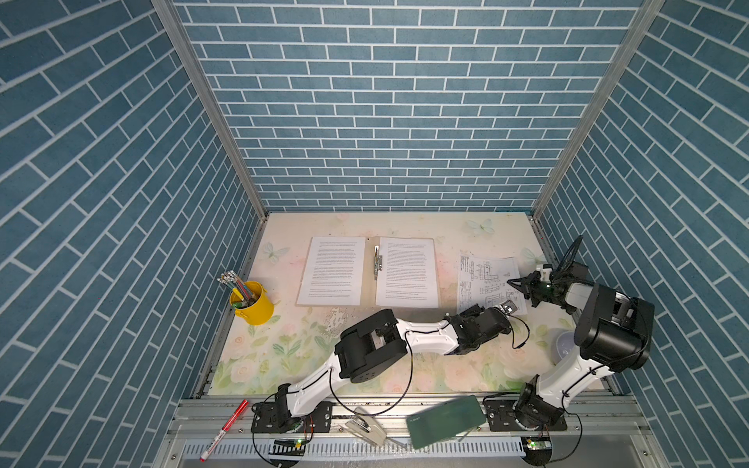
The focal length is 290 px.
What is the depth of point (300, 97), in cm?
90.2
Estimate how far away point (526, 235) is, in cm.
119.2
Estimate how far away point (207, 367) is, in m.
0.88
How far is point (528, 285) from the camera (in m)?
0.86
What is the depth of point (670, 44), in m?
0.69
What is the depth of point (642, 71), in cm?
76.5
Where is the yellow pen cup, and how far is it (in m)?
(251, 301), 0.828 m
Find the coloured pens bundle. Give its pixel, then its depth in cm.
(242, 296), 85.7 cm
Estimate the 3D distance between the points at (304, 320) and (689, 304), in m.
0.99
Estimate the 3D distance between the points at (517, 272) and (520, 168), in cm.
41.4
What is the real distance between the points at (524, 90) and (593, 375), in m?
0.80
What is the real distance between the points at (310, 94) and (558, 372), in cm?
98.3
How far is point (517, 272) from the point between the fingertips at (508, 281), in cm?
5.3
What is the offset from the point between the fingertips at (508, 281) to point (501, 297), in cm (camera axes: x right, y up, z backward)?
-4.3, -4.4, 4.5
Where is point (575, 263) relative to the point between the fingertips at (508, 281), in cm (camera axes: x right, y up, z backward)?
11.7, 7.3, 16.3
